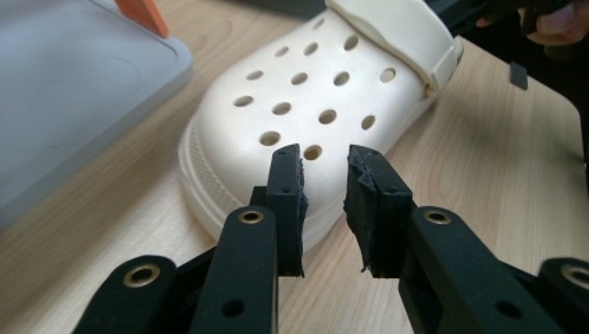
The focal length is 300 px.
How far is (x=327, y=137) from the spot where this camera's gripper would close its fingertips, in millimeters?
17

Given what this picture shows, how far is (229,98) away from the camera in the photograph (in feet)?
0.414

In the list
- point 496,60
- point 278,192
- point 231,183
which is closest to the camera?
point 278,192

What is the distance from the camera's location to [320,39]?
159 mm

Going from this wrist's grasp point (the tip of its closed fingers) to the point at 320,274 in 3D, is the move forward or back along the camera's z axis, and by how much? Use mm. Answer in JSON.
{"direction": "forward", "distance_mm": 57}

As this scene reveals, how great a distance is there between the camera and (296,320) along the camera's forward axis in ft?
0.500

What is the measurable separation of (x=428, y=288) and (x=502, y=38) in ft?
1.454

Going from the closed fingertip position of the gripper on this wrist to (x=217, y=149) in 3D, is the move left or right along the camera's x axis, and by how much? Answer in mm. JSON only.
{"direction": "left", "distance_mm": 38}

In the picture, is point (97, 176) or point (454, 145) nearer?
point (97, 176)

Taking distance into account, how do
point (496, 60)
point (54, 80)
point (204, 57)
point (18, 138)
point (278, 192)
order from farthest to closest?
1. point (496, 60)
2. point (204, 57)
3. point (54, 80)
4. point (18, 138)
5. point (278, 192)

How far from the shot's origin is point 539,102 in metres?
0.338

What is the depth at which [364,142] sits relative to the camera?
0.432 ft

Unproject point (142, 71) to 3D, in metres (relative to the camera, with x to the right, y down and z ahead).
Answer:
(-0.099, -0.062, 0.195)

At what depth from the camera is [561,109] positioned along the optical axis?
343mm

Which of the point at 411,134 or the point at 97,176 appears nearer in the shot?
the point at 97,176

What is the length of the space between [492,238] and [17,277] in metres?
0.277

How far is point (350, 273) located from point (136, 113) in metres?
0.159

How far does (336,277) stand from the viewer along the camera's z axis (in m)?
0.170

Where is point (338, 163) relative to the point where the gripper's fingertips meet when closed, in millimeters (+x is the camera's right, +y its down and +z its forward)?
(7, -3, 4)

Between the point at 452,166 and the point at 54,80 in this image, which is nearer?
the point at 54,80

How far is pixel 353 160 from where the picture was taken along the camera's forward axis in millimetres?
94

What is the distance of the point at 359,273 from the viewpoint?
0.175 metres

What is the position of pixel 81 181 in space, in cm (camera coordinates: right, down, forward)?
(-11.4, 0.8, 15.9)

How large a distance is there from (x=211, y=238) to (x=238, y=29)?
0.187 m

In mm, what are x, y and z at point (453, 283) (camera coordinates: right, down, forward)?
(28, 21, 53)

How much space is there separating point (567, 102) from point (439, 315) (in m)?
0.426

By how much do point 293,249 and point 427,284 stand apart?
0.033 metres
